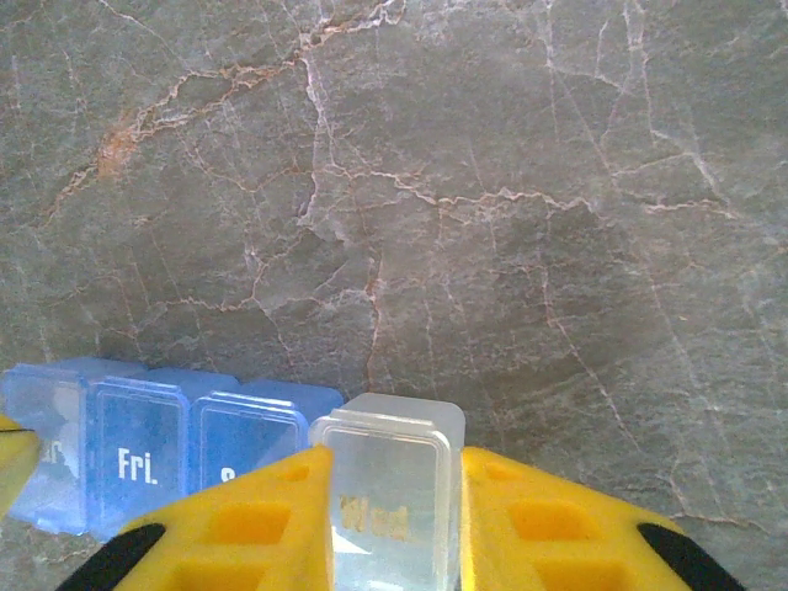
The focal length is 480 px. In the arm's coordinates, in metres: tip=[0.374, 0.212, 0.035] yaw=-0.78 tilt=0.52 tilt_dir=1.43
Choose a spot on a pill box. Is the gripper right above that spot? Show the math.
Pill box: at (398, 446)
Spot straight below the gripper: (400, 472)
Offset right in the picture: about 0.000 m
Offset up in the picture: about 0.007 m
Picture right, in the arm's axes = (cos(yaw), sin(yaw)) = (cos(-0.78), sin(-0.78)) = (0.711, -0.703)
Picture up, in the arm's axes = (-sin(yaw), cos(yaw)) = (0.703, 0.711)
Move = offset right * picture right + offset up * picture up = 0.000 * (0.711, -0.703) + 0.007 * (0.703, 0.711) = (0.005, 0.005) m
Target = tip + move = (0.374, 0.212) + (0.005, 0.005) = (0.379, 0.217) m
Length of the move = sqrt(0.005^2 + 0.005^2) = 0.007 m
Lined up (within 0.02 m)? 0.007 < 0.02, so yes
